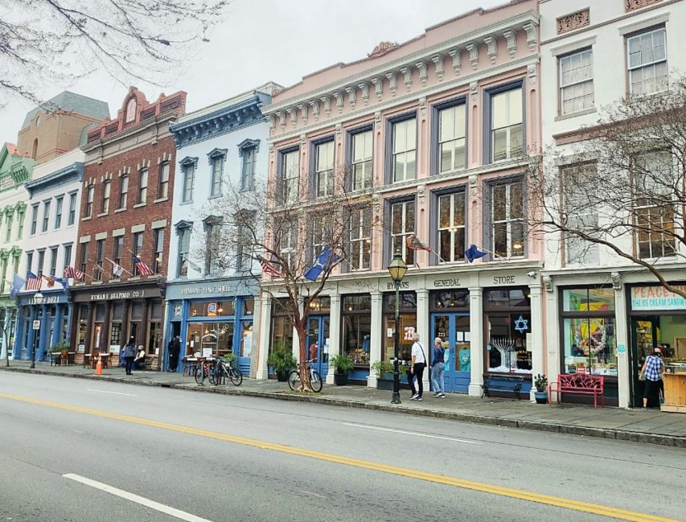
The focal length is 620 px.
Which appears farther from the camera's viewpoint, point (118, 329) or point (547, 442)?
point (118, 329)

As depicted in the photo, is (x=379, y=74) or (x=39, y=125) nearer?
(x=379, y=74)

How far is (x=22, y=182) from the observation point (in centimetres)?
4525

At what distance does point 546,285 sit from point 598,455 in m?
9.21

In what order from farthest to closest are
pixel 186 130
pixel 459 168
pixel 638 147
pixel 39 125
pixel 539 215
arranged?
pixel 39 125 → pixel 186 130 → pixel 459 168 → pixel 539 215 → pixel 638 147

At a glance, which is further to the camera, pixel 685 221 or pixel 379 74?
pixel 379 74

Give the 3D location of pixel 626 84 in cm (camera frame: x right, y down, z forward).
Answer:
(824, -514, 1765)

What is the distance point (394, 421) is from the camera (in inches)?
547

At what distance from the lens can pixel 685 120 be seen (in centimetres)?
1206

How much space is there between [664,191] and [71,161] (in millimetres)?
37124

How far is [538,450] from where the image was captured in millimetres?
9826

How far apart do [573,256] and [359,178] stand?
9479mm

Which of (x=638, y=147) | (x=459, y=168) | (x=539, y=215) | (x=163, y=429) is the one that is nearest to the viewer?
(x=163, y=429)

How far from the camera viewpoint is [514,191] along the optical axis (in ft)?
64.0

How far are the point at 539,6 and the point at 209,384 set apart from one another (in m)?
17.5

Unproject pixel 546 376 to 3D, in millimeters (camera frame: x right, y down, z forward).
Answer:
(6025, 3404, 18201)

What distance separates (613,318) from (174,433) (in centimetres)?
1253

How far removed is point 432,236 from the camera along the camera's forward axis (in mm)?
21751

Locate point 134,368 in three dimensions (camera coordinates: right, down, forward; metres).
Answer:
(-10.52, 5.45, 31.85)

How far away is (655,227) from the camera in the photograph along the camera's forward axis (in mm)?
12895

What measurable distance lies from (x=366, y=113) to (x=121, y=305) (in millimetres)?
19165

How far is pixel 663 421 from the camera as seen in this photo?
1377 centimetres

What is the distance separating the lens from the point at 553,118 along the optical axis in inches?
744
